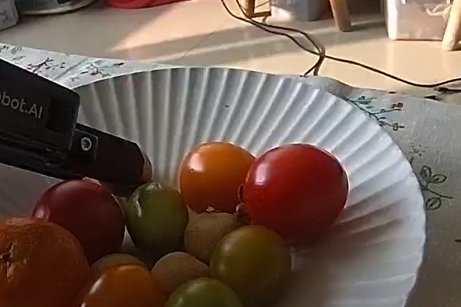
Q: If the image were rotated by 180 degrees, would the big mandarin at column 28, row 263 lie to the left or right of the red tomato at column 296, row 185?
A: right
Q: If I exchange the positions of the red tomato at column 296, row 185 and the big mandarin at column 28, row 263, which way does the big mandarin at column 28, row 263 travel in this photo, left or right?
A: right
